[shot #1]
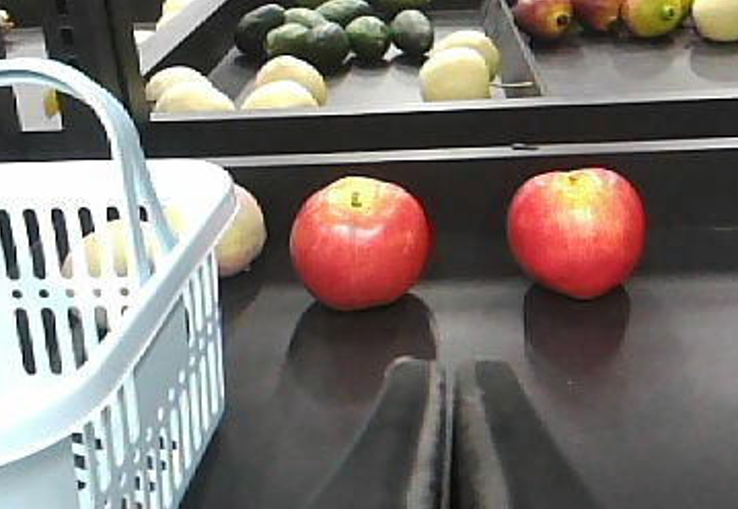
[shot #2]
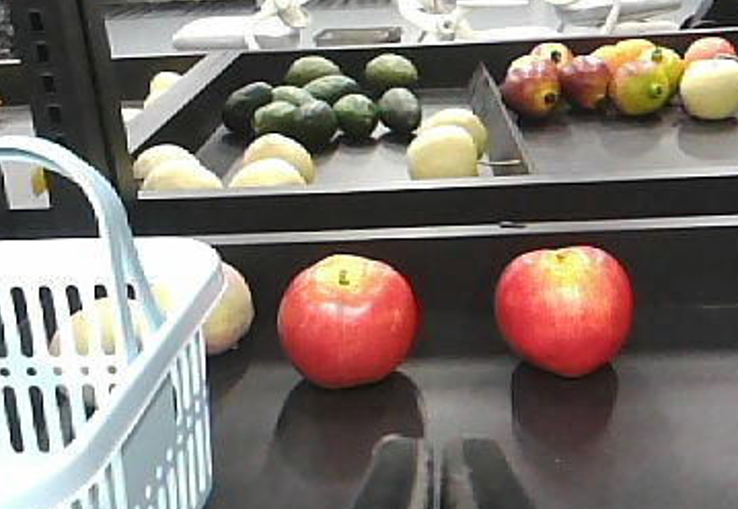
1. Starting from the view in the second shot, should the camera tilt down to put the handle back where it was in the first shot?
yes
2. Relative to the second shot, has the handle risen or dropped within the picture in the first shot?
risen
